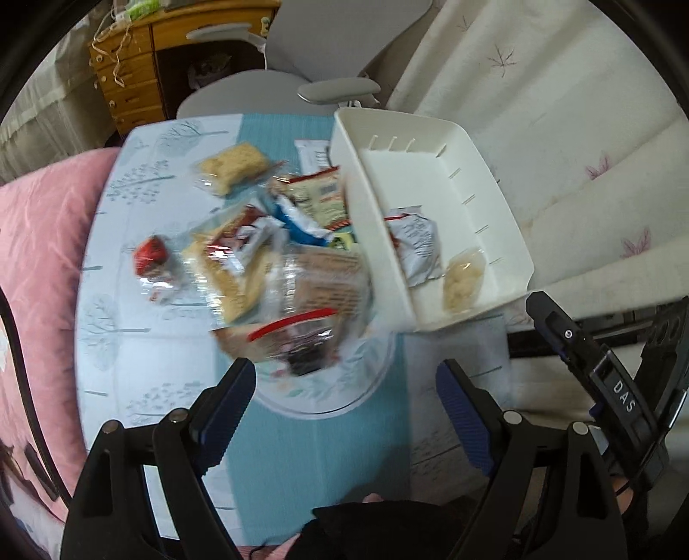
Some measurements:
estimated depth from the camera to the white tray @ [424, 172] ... 42.6 centimetres.
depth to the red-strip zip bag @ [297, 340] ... 25.8 centimetres.
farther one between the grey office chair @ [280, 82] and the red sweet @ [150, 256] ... The grey office chair.
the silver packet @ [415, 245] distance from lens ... 31.6 centimetres.
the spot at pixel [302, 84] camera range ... 67.4 centimetres.
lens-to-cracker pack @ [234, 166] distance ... 30.2 centimetres.
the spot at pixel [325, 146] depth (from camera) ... 36.9 centimetres.
